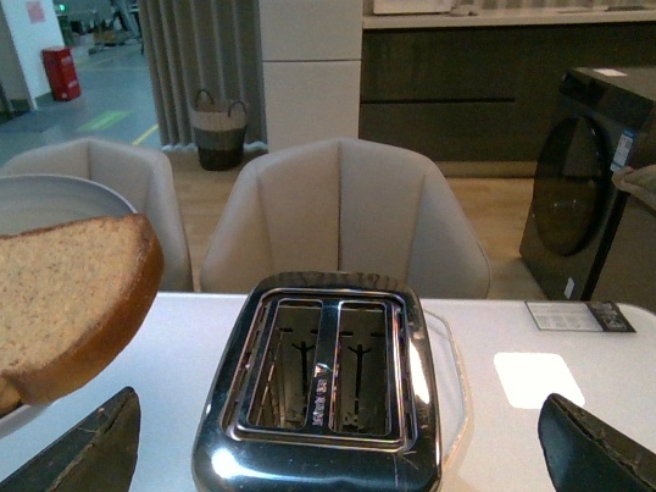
Are the gripper fingertips closer than 40 centimeters to the bread? Reply YES or NO. YES
Estimate how much forward motion is left before the fingertips draw level with the plate @ (15, 204). 22.5 centimeters
The plate @ (15, 204) - right of the hand or not? Reply YES or NO. NO
